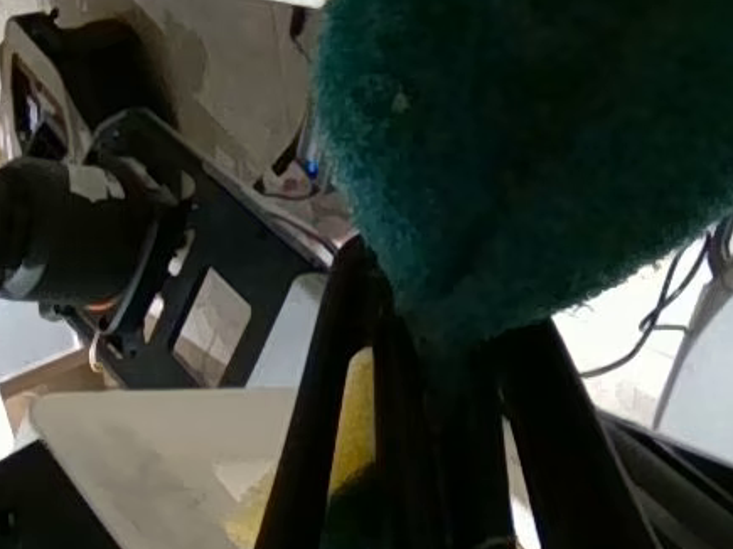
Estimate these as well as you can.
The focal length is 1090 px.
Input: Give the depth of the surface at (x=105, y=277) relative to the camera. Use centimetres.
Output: 64.3 cm
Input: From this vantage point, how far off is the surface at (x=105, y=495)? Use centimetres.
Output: 30.8 cm
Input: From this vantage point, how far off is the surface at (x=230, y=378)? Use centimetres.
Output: 63.5 cm
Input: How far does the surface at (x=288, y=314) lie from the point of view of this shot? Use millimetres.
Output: 602 mm
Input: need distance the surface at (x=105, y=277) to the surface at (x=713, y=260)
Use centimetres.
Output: 70.2 cm
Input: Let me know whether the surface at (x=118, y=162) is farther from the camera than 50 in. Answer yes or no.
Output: no
